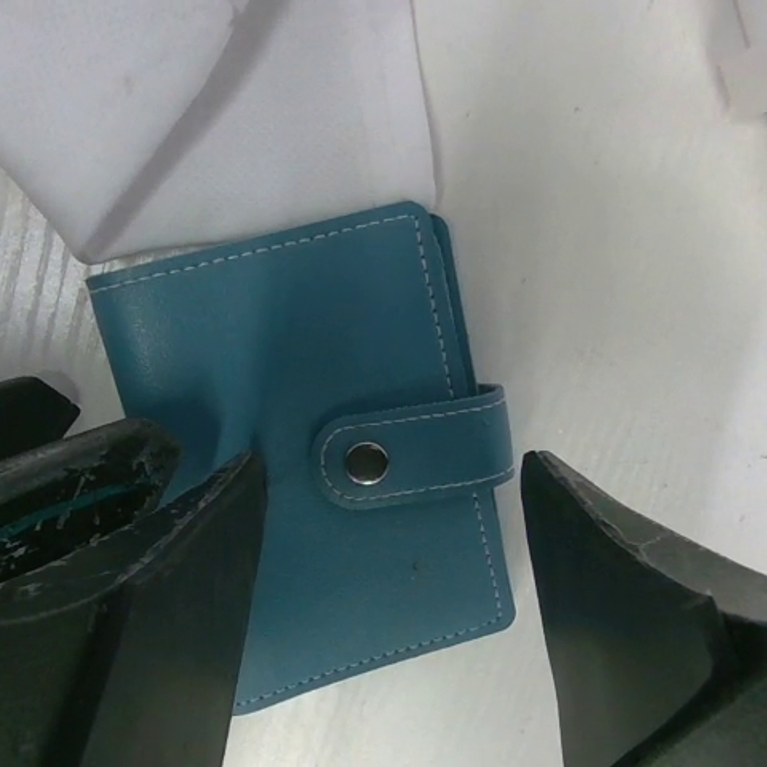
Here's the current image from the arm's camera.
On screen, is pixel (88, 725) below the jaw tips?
Yes.
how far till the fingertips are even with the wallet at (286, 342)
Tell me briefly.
Looks like 20 mm.
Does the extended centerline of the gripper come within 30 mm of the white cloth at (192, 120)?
No
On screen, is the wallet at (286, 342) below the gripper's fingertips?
No.
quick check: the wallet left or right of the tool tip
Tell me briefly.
My answer: left.
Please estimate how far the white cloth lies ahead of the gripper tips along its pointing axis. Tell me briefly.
Close to 51 mm.
